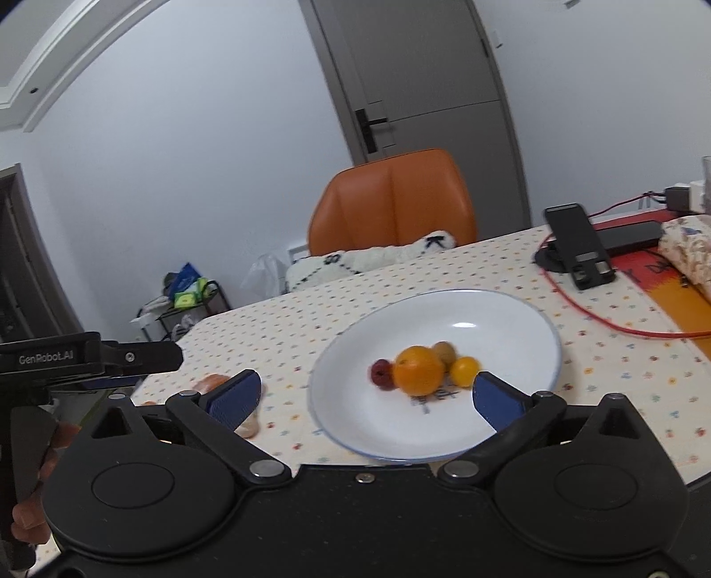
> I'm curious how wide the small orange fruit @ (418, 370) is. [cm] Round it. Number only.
4
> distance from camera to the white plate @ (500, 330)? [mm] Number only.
291
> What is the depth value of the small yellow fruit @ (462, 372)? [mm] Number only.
256
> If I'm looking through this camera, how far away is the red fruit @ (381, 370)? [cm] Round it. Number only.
29
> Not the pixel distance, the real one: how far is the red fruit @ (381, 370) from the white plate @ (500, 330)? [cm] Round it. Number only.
12
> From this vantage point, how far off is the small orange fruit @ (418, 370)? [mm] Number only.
251
